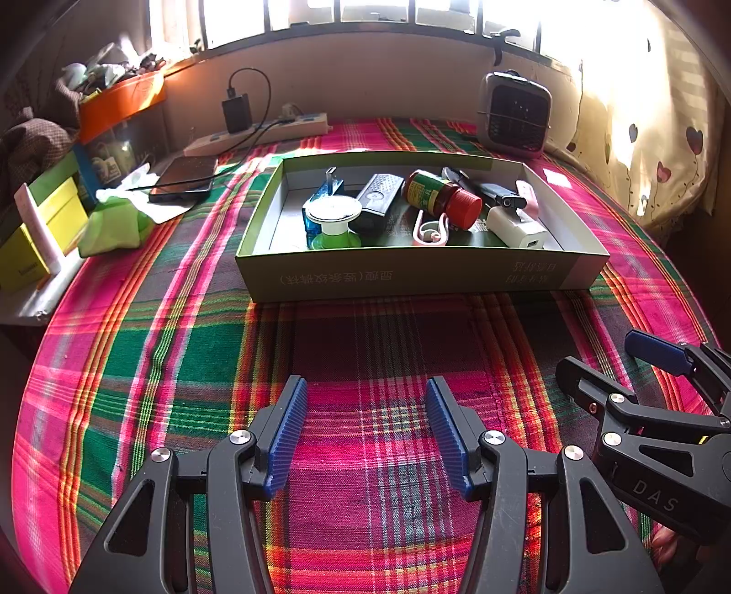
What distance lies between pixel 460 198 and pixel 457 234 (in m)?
0.028

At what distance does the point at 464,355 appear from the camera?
137mm

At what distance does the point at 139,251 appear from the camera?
0.677 feet

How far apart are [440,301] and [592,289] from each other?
13.4cm

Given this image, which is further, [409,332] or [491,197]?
[491,197]

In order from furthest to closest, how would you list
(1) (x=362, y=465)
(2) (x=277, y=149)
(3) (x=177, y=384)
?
(2) (x=277, y=149) > (3) (x=177, y=384) > (1) (x=362, y=465)

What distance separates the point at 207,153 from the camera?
0.363 m

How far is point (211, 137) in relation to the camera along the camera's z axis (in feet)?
1.229

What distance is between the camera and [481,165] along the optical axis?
9.18 inches

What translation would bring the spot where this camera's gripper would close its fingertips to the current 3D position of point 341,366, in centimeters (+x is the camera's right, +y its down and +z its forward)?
(-1.1, -0.8, 0.4)

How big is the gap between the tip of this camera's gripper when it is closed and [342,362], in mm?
15

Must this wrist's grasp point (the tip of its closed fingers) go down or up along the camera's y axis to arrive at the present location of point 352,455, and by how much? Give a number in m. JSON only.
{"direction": "down", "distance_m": 0.026}

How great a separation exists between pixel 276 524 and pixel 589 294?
0.241 m

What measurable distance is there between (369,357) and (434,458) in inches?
2.28

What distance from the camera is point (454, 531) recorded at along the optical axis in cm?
8.4

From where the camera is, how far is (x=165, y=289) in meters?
0.172

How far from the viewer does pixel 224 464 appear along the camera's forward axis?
63 mm

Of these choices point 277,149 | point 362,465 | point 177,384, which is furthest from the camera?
point 277,149

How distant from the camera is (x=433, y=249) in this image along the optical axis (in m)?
0.134

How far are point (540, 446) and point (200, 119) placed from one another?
2.379 ft

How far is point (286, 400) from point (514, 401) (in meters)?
0.105

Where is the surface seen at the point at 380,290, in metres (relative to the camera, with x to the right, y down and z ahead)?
(0.009, -0.011, 0.155)

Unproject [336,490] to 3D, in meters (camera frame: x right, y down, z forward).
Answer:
(-0.011, 0.073, 0.098)

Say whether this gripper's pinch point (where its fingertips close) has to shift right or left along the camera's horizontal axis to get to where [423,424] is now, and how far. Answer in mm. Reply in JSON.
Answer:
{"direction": "right", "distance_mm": 26}

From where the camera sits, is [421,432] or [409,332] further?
[409,332]

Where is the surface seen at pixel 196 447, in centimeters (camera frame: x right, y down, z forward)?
(-8.0, 6.5, 10.5)

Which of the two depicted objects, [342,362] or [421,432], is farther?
[342,362]
